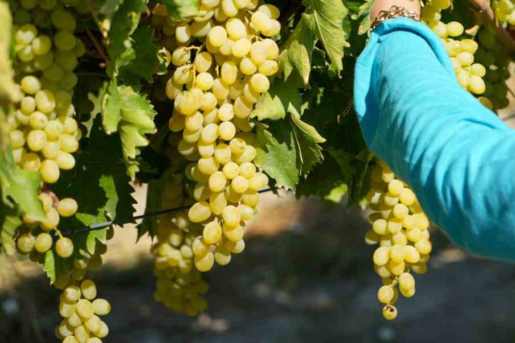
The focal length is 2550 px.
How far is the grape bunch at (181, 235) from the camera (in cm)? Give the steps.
Edge pixels: (173, 172), (184, 314)
Physical span ≈ 16.6 cm
Span in the image = √((184 - 173)² + (314 - 172)²) = 142 px
Depth = focal length × physical span / span in the image = 2550 × 16.6 / 142 = 298.1 cm
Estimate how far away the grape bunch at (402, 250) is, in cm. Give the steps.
Edge pixels: (380, 161), (390, 320)
Physical span ≈ 17.3 cm
Span in the image = √((390 - 380)² + (320 - 161)²) = 159 px
Depth = focal length × physical span / span in the image = 2550 × 17.3 / 159 = 277.5 cm
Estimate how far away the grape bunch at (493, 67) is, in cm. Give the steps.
Edge pixels: (486, 22), (501, 109)
Physical span ≈ 10.7 cm
Span in the image = √((501 - 486)² + (109 - 22)²) = 88 px
Depth = focal length × physical span / span in the image = 2550 × 10.7 / 88 = 310.1 cm
